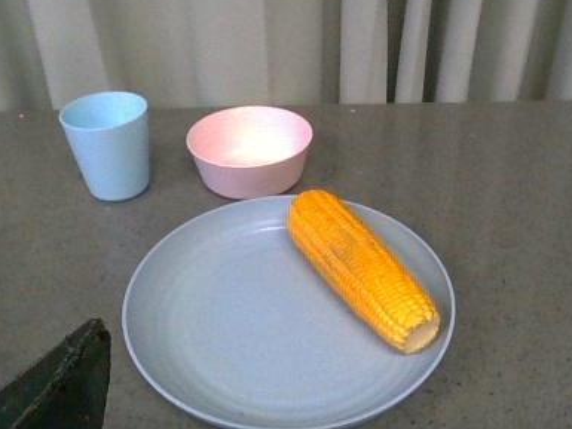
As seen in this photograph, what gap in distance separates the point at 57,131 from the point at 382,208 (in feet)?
1.33

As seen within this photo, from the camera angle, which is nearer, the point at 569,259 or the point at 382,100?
the point at 569,259

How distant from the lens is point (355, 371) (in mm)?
386

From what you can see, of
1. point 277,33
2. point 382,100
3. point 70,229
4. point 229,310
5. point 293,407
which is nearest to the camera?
point 293,407

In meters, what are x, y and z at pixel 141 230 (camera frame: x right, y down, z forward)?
(-0.128, 0.014, 0.532)

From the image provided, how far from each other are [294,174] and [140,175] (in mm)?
147

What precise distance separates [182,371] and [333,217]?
6.11 inches

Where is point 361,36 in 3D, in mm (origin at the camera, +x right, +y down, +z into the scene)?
(87, -205, 674)

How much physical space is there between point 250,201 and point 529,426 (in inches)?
10.75

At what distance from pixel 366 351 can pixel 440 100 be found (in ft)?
1.44

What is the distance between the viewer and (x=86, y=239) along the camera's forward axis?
1.708 ft

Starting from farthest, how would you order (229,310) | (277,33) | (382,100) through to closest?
1. (382,100)
2. (277,33)
3. (229,310)

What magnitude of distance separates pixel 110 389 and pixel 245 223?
0.18 m

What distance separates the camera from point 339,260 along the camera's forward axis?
1.377 feet

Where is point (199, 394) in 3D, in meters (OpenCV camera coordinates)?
(-0.053, 0.112, 0.372)

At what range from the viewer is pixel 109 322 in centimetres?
43.5

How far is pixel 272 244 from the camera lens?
49.5 cm

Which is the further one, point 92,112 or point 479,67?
point 479,67

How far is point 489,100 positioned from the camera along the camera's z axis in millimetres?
751

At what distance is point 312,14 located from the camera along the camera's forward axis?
0.68 m

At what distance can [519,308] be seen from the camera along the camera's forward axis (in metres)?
0.43

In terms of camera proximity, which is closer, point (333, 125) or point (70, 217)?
point (70, 217)

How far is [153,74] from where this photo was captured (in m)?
0.74
